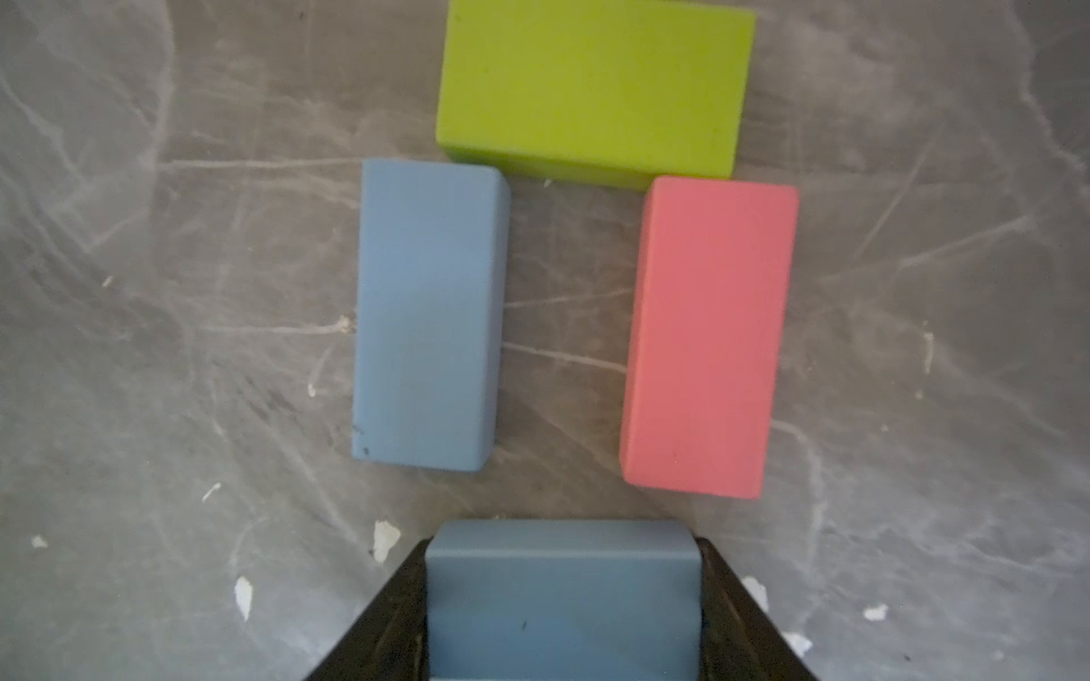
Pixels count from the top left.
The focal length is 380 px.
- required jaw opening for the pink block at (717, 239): 1.1 inches
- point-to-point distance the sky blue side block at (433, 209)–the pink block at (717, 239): 2.1 inches
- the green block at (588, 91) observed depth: 2.8 inches
